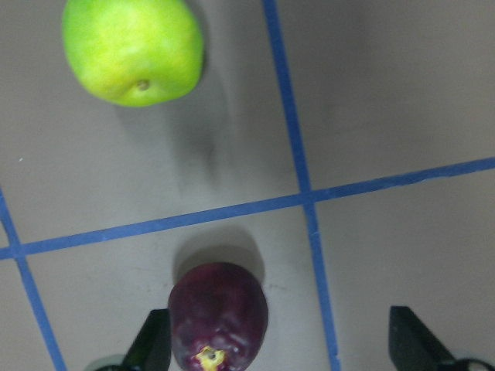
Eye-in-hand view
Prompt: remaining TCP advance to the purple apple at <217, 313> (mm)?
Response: about 73mm

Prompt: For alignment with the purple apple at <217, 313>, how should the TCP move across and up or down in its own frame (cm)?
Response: left by 3.4cm and down by 3.4cm

